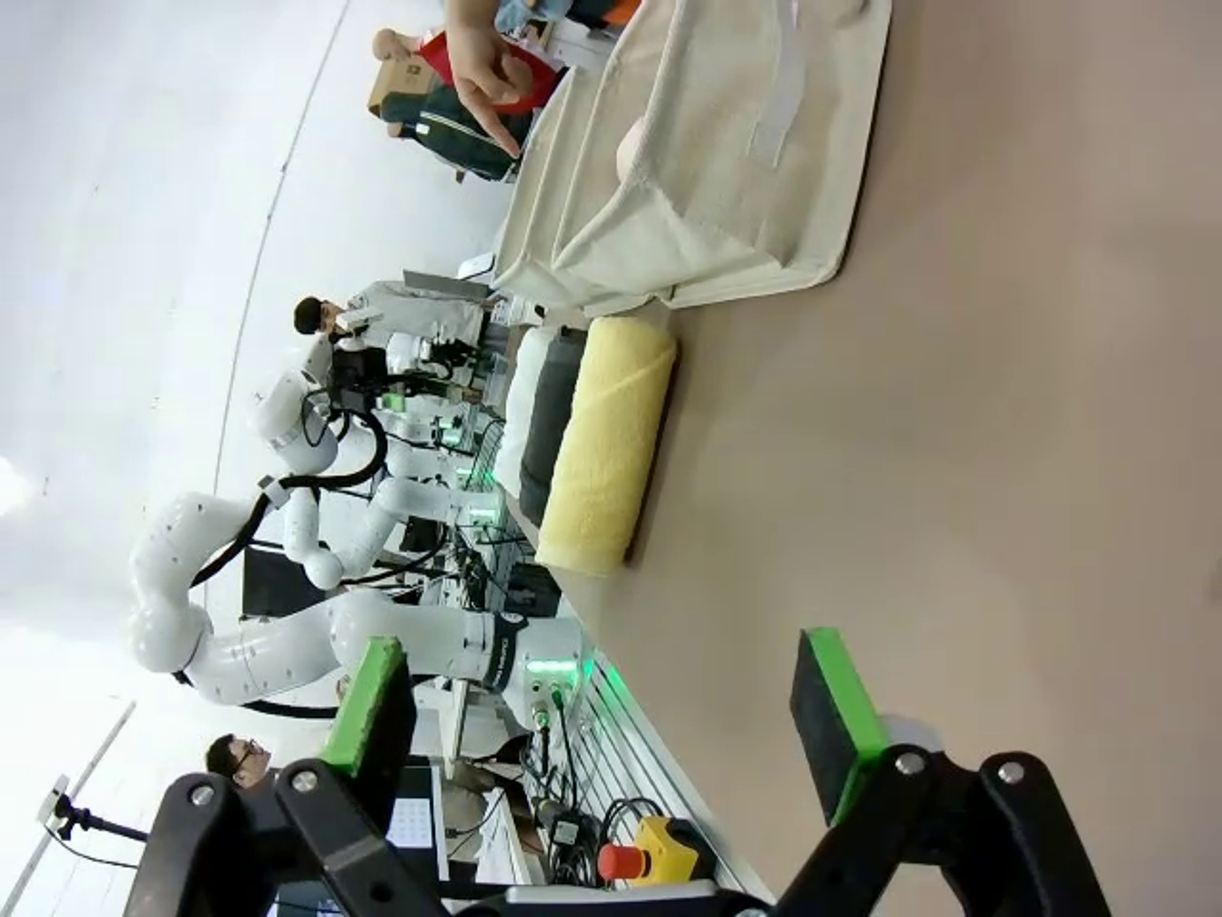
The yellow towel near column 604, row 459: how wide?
2.9 inches
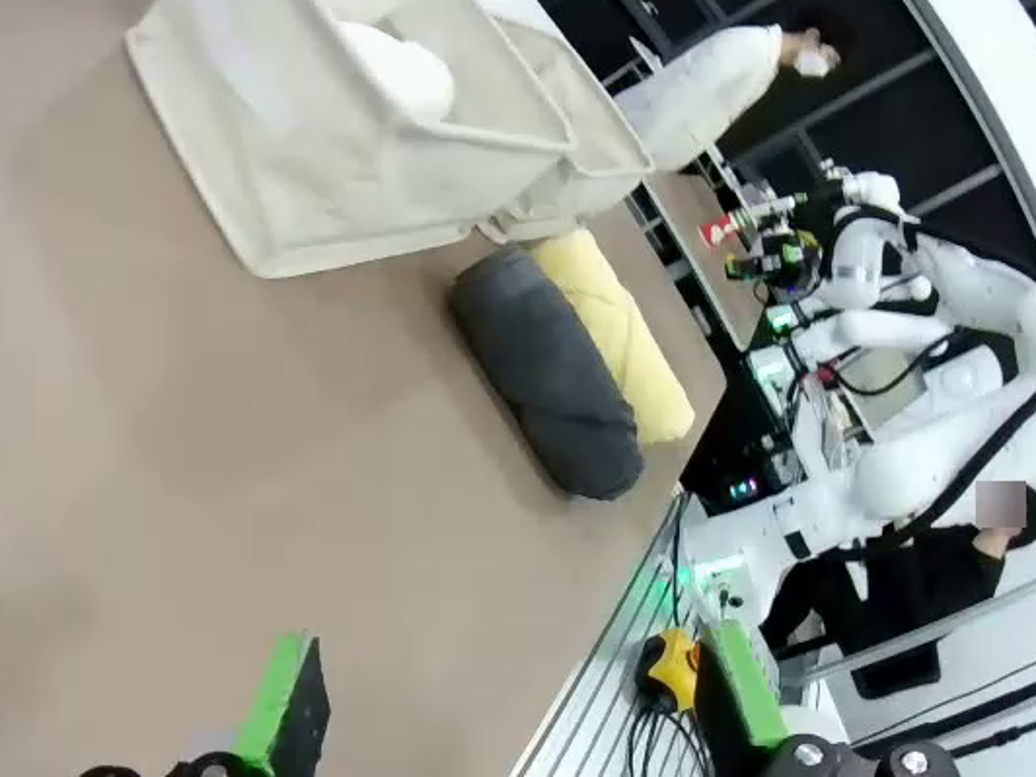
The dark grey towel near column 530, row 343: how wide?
3.1 inches
